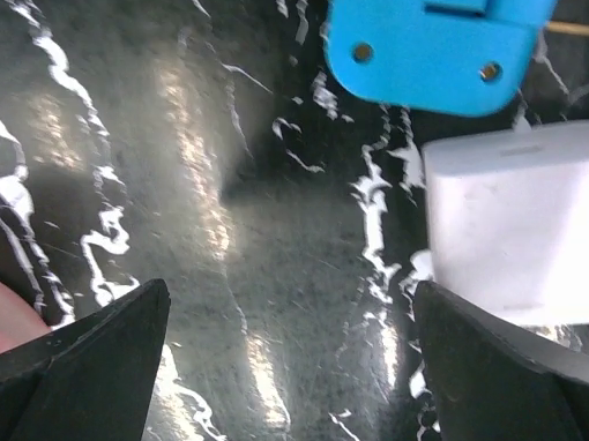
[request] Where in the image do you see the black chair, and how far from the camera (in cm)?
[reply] I can't spot any black chair.
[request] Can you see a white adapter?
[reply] yes
